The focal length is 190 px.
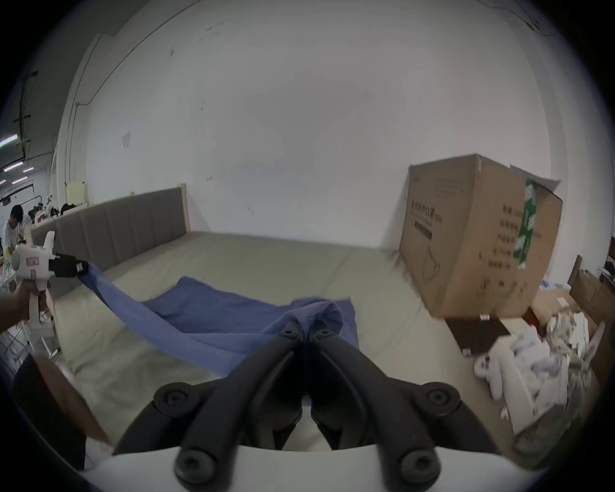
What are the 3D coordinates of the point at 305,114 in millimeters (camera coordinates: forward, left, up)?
(887, 11, 744)

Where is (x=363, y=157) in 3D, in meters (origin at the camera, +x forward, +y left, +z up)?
(0.912, -0.305, 0.479)

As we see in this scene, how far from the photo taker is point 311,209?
1.076m

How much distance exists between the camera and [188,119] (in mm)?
1009

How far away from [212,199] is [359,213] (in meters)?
1.002

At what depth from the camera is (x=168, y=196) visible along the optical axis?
3.416 ft

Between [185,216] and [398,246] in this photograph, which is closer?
[398,246]

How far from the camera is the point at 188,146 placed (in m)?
1.084

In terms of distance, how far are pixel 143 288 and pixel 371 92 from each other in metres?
1.446

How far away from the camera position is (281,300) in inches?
22.31

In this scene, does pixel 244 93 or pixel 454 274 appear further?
pixel 244 93

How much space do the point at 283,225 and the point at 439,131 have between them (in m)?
1.105

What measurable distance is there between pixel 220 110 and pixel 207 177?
492 mm

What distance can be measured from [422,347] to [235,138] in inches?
54.10

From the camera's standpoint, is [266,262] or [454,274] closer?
[454,274]

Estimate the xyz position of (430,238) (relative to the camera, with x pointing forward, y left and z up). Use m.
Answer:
(0.601, -0.462, 0.029)

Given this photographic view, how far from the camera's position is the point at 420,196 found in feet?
2.366

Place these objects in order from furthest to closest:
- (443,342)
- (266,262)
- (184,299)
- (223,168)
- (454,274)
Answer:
(223,168) > (266,262) > (184,299) > (454,274) > (443,342)

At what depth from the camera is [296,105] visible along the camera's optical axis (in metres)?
0.874

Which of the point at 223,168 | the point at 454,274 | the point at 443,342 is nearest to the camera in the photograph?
the point at 443,342

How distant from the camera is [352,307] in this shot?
537 millimetres

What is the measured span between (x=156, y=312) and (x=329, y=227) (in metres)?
0.940

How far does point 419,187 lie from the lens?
739 millimetres
